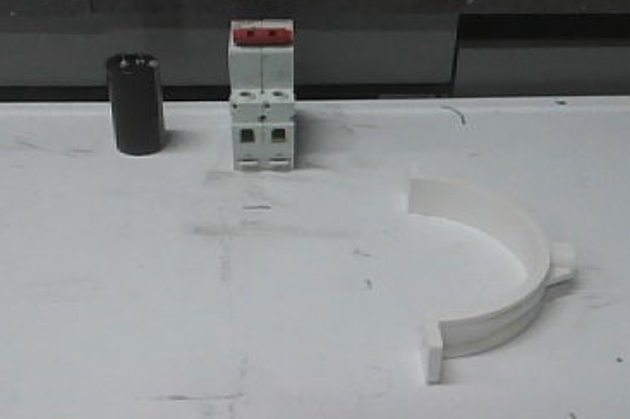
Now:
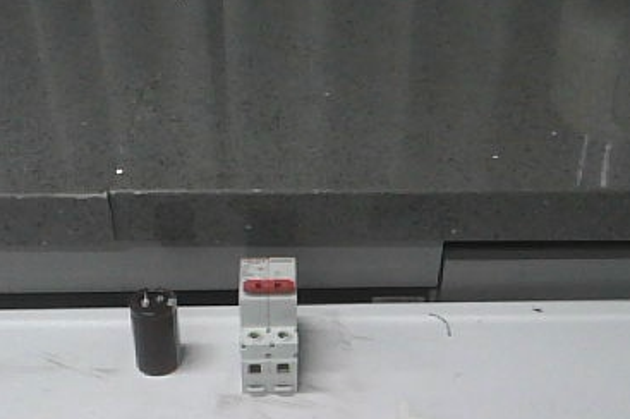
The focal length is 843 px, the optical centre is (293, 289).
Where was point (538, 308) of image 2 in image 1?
[561, 101]
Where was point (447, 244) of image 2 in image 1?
[462, 23]
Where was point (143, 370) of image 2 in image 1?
[123, 150]
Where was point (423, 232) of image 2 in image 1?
[436, 2]
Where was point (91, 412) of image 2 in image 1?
[65, 185]
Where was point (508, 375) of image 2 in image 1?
[530, 154]
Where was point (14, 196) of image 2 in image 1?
out of view
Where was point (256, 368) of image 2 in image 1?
[249, 135]
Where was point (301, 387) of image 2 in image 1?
[299, 164]
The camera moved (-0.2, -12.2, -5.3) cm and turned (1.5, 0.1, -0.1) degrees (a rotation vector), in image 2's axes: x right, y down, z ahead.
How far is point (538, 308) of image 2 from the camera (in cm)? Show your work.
In image 1: (561, 101)
Lens distortion: small
With the camera's turn undone = (561, 101) rotated by (-1.5, -0.1, 0.1) degrees = (558, 125)
Parallax in y = 125 - 308 = -183 px
Pixels from centre = 125 - 289 = -164 px
Depth = (focal length × move down - pixels from centre × move ahead) / parallax = (843 × (-12.2) - (-164) × (-5.3)) / (-183) = (-10284.6 - 869.2) / (-183) = -11153.8 / (-183) = 60.9 cm
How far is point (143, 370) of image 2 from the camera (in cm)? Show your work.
In image 1: (123, 150)
Lens distortion: small
With the camera's turn undone = (123, 150) rotated by (-1.5, -0.1, 0.1) degrees = (122, 172)
Parallax in y = 172 - 370 = -198 px
Pixels from centre = 172 - 289 = -117 px
Depth = (focal length × move down - pixels from centre × move ahead) / parallax = (843 × (-12.2) - (-117) × (-5.3)) / (-198) = (-10284.6 - 620.1) / (-198) = -10904.7 / (-198) = 55.1 cm
